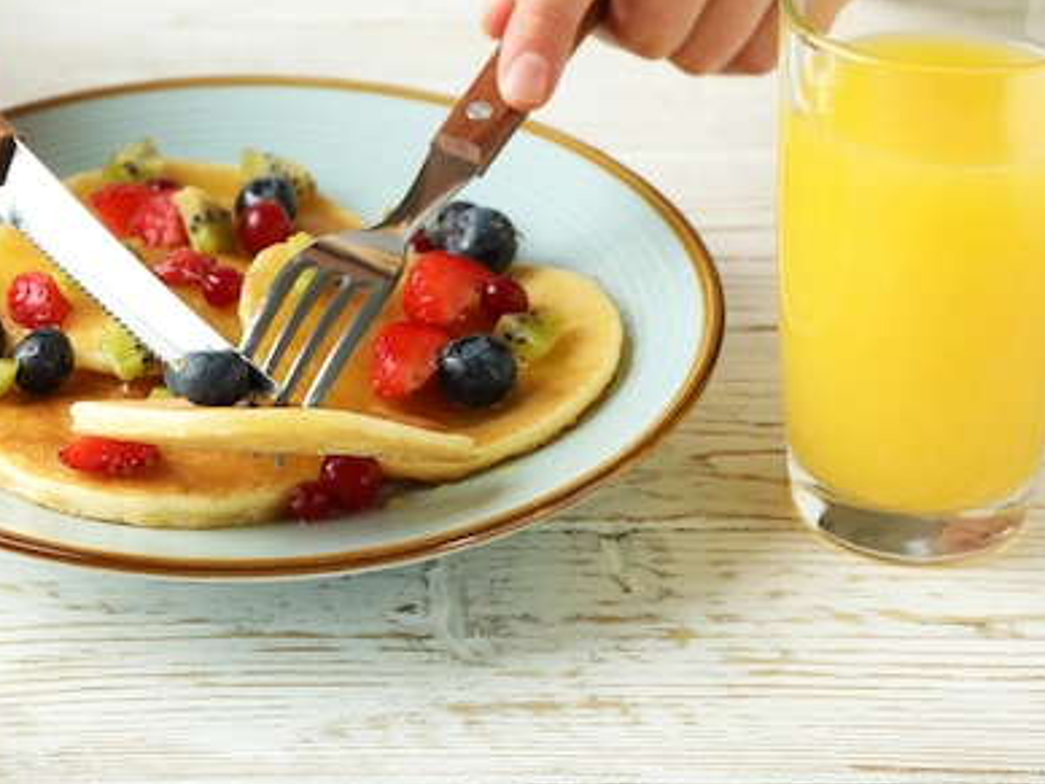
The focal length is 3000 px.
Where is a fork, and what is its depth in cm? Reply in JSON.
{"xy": [370, 254], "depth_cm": 77.5}
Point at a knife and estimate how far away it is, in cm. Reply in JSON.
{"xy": [74, 233], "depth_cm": 78.7}
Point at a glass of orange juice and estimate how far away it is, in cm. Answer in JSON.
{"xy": [935, 233], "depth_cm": 68.9}
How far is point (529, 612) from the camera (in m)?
0.713
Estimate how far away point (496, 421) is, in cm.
75.0
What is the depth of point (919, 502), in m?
0.722
